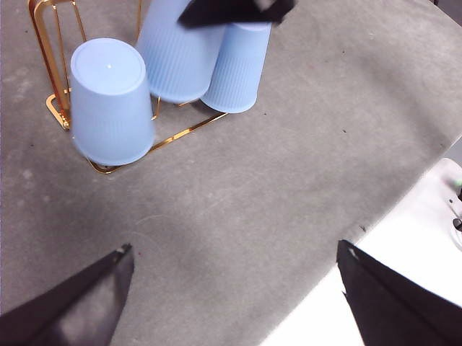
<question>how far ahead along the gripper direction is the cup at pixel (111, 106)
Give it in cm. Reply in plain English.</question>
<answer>The gripper's remaining advance to be level with the cup at pixel (111, 106) is 16.3 cm.</answer>
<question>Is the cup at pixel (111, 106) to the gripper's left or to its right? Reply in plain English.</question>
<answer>Relative to the gripper, the cup at pixel (111, 106) is on the left.</answer>
